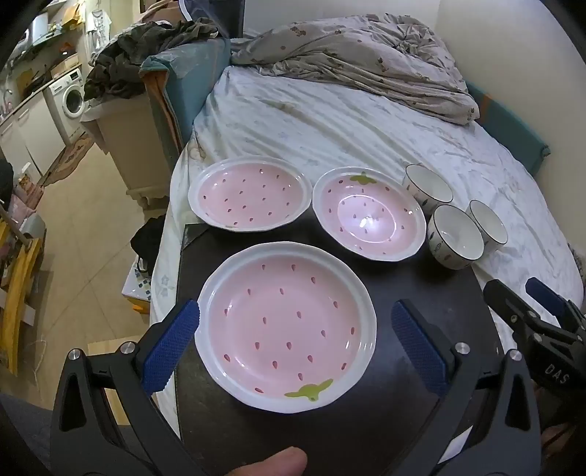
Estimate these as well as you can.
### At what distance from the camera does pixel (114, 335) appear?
22.7 inches

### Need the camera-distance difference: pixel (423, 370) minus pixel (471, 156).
-20.1 inches

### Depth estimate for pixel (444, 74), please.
28.5 inches

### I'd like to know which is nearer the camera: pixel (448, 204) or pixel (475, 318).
Pixel (475, 318)

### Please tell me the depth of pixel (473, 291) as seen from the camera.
11.7 inches

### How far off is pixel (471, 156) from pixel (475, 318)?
24.0 inches

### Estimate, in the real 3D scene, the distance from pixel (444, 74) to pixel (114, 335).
73.6 inches

